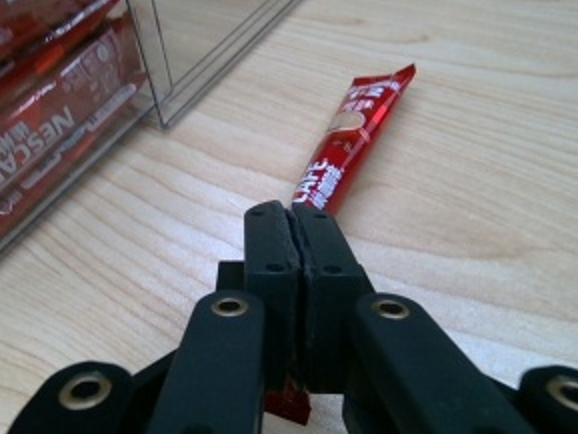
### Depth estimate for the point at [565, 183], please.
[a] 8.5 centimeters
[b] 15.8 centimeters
[b]

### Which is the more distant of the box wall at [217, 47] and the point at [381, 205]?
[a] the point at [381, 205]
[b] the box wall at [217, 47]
[b]

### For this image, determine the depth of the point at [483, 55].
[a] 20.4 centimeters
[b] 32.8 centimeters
[a]

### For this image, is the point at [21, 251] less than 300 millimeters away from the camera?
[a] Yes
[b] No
[a]

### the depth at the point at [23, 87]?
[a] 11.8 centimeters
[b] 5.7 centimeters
[a]

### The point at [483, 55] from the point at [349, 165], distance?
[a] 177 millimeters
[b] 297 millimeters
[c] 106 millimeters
[c]

